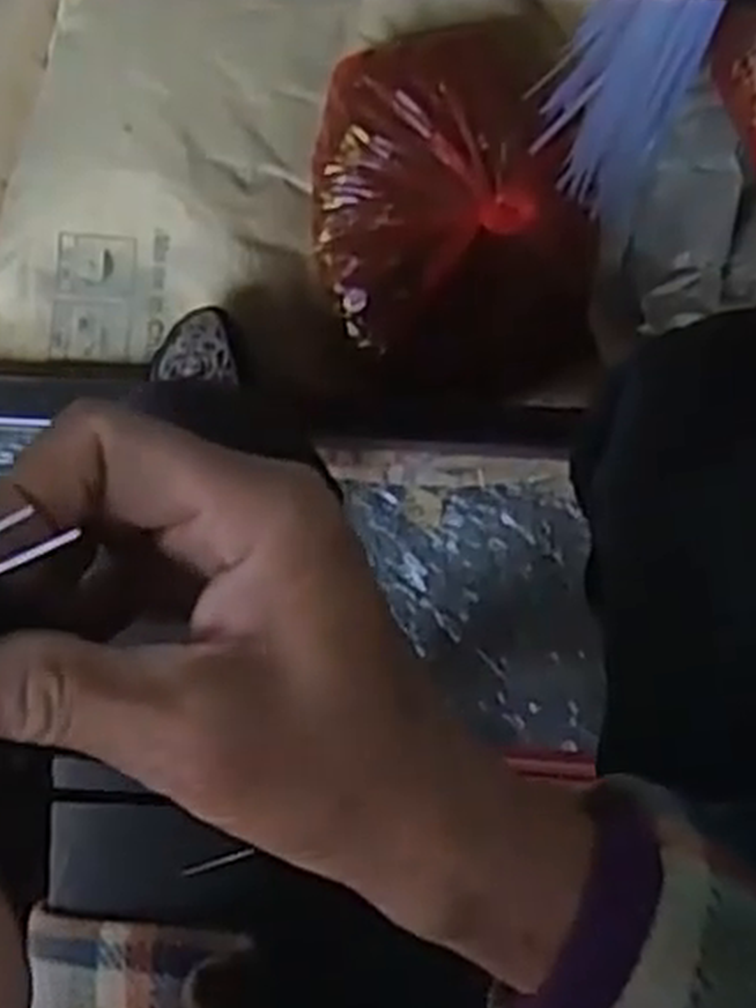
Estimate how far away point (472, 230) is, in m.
0.95
